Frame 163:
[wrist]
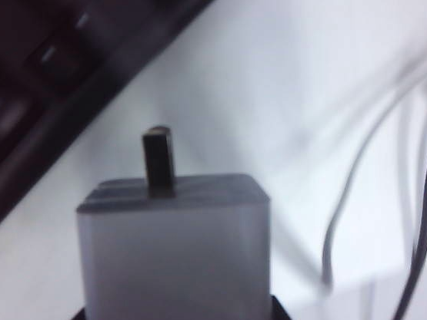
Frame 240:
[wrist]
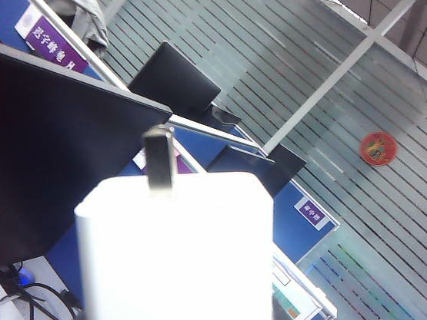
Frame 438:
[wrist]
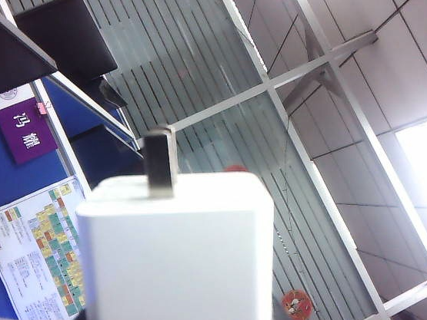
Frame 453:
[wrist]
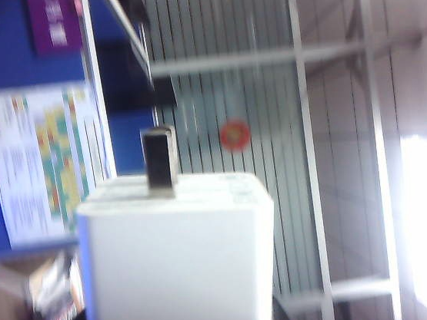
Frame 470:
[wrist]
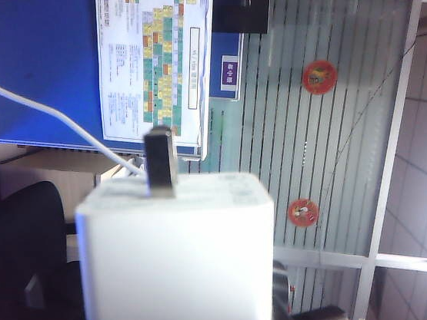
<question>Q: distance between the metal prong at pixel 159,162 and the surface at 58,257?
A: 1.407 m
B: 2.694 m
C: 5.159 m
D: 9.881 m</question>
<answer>A</answer>
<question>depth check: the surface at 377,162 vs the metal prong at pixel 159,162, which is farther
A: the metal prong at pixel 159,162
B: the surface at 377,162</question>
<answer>B</answer>
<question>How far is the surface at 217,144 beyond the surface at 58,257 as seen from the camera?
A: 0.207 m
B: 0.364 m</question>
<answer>B</answer>
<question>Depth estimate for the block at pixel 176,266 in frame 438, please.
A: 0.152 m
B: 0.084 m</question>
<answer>B</answer>
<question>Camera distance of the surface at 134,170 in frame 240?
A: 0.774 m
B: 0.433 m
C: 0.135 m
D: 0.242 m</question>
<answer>A</answer>
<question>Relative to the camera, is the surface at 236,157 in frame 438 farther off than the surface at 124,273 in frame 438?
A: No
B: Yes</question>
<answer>B</answer>
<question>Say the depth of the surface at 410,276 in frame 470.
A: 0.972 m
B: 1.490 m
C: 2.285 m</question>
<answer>C</answer>
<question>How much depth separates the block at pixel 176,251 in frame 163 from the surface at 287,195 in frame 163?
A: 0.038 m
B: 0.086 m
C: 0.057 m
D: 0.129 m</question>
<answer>D</answer>
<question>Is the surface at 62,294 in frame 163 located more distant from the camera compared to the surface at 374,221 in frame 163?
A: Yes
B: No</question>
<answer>B</answer>
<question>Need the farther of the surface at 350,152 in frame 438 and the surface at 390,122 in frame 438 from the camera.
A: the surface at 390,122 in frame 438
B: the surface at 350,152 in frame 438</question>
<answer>B</answer>
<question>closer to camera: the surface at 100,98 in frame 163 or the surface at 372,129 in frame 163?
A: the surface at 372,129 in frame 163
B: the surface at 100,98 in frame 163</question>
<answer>B</answer>
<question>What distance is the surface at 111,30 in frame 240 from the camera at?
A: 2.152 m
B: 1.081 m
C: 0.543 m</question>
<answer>A</answer>
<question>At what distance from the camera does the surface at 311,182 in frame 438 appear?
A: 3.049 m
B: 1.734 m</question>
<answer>B</answer>
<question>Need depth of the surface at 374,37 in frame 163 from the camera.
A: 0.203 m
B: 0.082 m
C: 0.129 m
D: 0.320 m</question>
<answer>A</answer>
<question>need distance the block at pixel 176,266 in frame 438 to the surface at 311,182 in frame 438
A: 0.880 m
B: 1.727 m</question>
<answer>B</answer>
